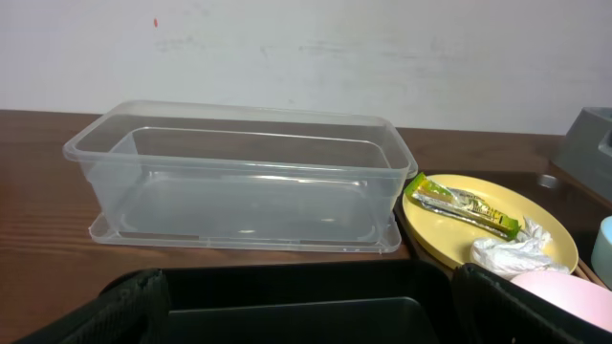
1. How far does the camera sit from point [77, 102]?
56.1 cm.
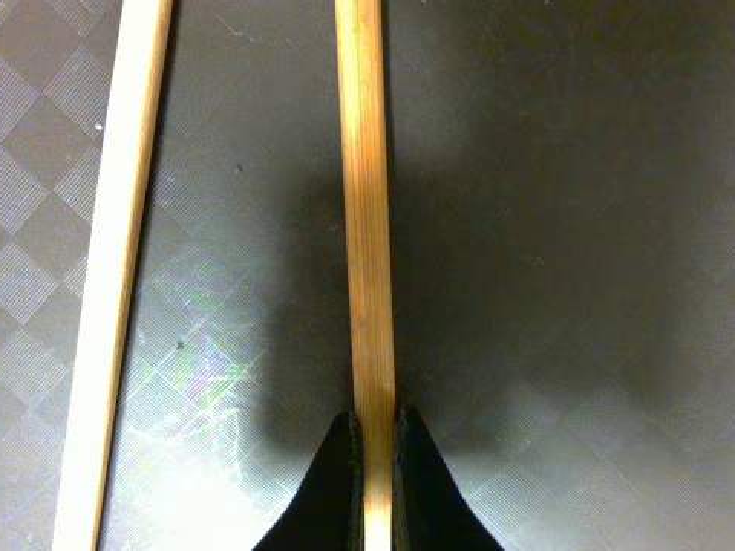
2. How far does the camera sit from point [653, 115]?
8.6 cm.
